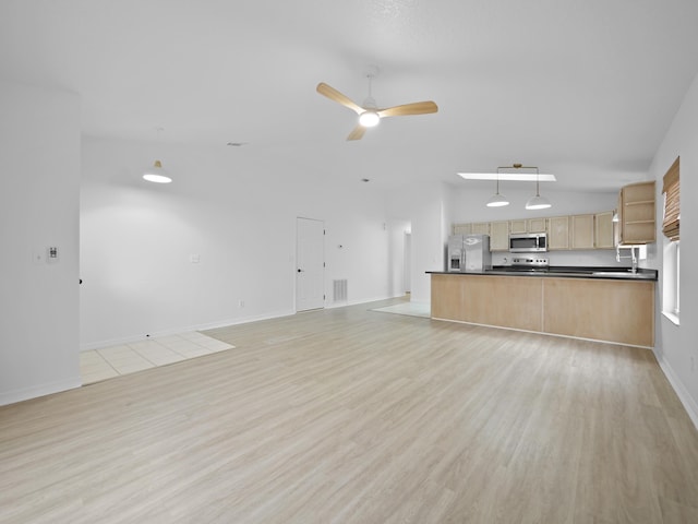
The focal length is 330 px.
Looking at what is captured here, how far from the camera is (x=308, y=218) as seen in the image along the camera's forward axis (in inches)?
279

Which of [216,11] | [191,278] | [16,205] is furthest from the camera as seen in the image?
[191,278]

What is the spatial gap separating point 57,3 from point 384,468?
3.32m

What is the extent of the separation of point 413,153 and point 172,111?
347 centimetres

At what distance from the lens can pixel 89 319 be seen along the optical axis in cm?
423

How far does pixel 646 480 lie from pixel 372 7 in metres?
3.07

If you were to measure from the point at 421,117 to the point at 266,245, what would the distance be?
12.4 ft

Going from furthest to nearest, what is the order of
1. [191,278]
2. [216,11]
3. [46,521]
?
1. [191,278]
2. [216,11]
3. [46,521]

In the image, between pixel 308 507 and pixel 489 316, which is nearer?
pixel 308 507

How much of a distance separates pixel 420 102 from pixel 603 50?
1325mm

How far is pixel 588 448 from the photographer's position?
6.57ft

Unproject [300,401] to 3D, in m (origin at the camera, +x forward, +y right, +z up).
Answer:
(2.68, -0.40, -1.14)

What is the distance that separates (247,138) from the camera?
4.72 m

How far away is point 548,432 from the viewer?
2188 millimetres

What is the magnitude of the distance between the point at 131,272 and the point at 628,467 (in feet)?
18.0

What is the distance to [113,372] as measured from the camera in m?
3.38

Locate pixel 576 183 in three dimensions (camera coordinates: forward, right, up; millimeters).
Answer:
(6301, 4396, 1508)

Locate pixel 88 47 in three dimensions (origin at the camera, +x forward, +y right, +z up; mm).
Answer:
(2361, -1885, 1553)

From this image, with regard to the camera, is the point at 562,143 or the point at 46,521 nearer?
the point at 46,521

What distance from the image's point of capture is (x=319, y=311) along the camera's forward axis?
7074 millimetres

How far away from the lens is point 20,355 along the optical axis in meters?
2.76

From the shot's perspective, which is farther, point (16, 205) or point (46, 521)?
point (16, 205)

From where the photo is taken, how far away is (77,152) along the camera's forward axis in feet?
9.95
